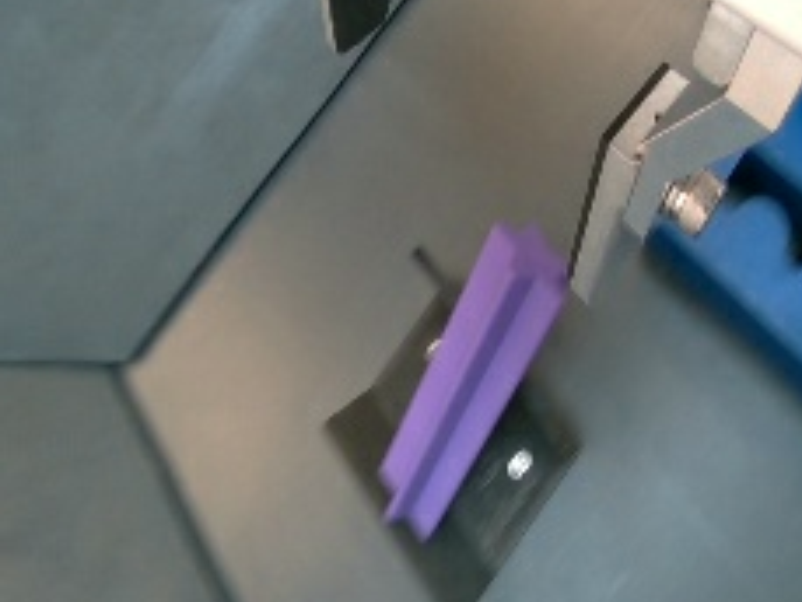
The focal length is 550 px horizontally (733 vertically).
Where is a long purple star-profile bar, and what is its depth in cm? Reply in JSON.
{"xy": [516, 292], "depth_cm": 24.9}
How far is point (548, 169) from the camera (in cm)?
38.1
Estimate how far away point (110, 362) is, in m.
0.42
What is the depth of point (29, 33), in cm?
36.7
